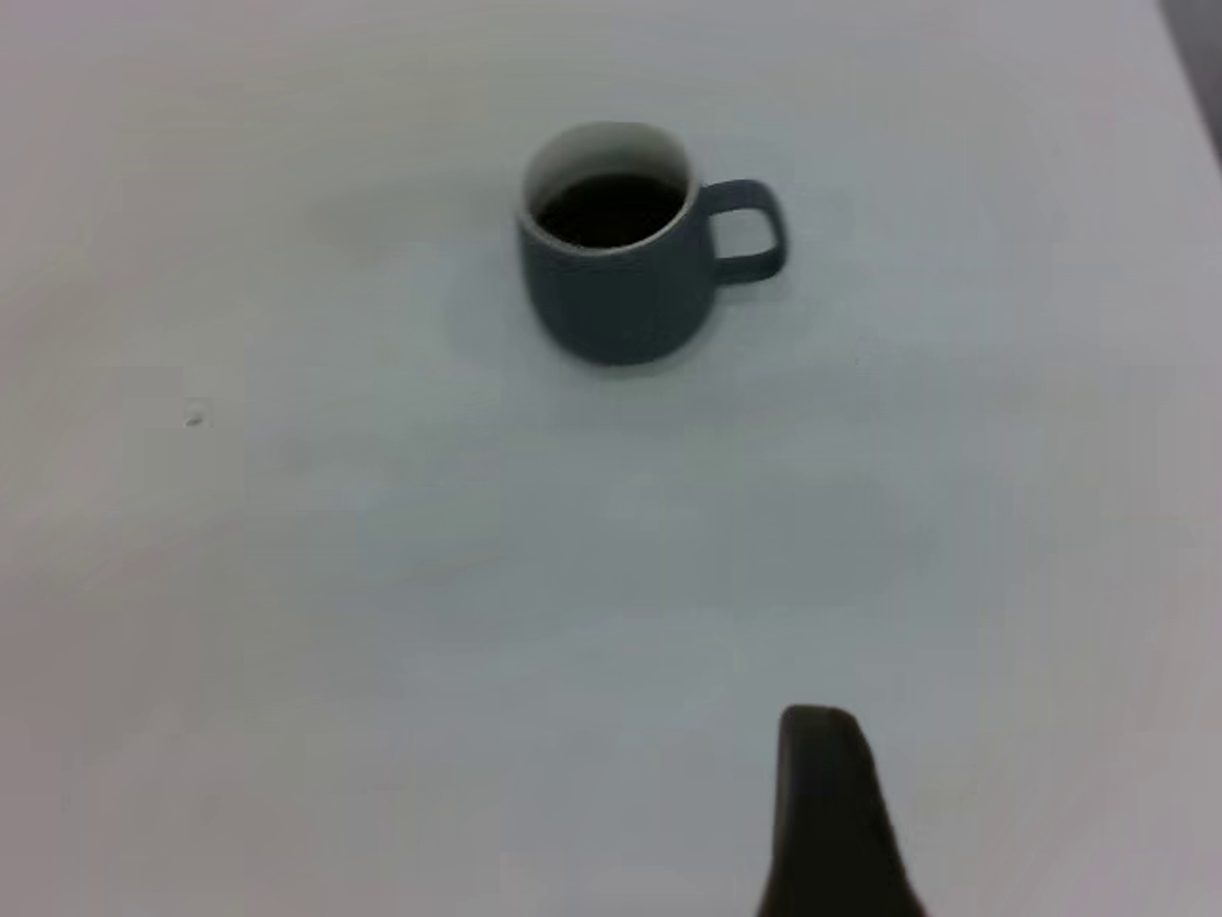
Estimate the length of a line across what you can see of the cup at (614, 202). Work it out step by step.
True size ≈ 11.0 cm
Edges: (562, 134), (704, 319)
Apparent size = √((704 - 562)² + (319 - 134)²) = 233 px
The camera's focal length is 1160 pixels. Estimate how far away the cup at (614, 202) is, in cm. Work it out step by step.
Depth = focal length × true size / apparent size = 1160 × 11.0 / 233 = 54.8 cm
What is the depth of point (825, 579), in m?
0.503
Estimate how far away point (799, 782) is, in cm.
10.6
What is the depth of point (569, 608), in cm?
50.6
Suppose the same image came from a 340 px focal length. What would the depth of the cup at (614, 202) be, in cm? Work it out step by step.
Depth = focal length × true size / apparent size = 340 × 11.0 / 233 = 16.1 cm
